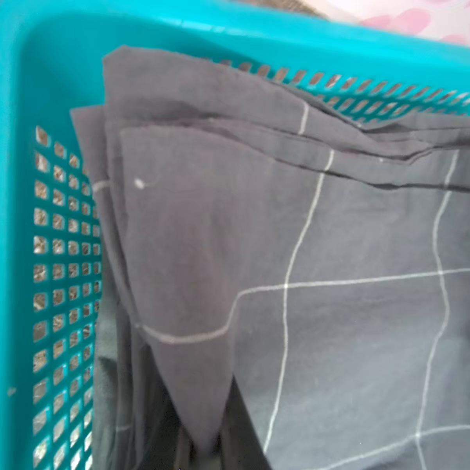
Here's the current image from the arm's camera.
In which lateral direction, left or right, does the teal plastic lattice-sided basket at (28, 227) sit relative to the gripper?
left
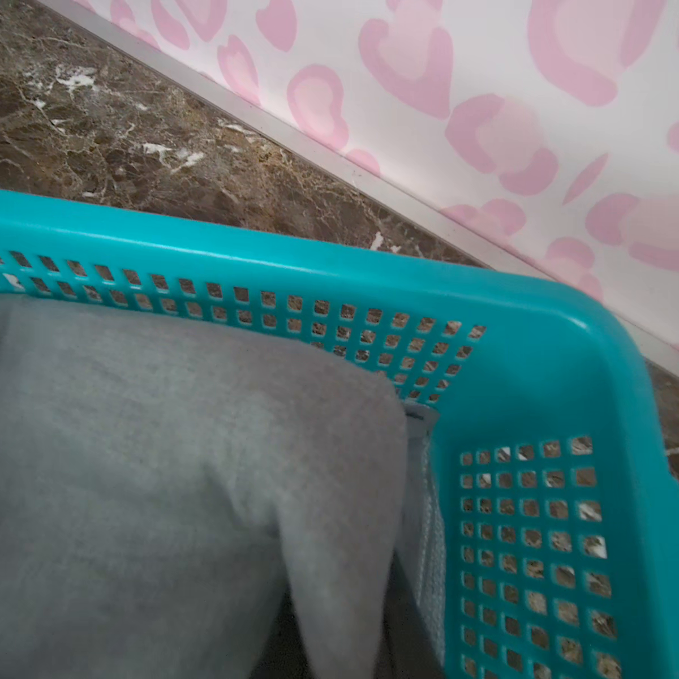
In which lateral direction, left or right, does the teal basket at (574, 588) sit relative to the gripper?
right
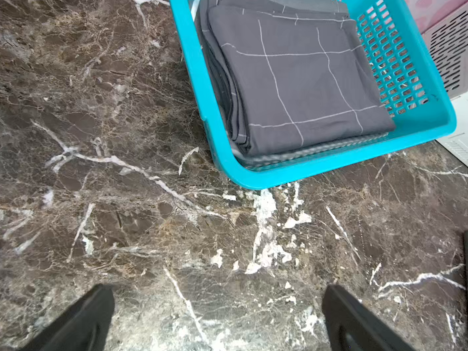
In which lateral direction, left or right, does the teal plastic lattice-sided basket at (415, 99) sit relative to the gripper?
right
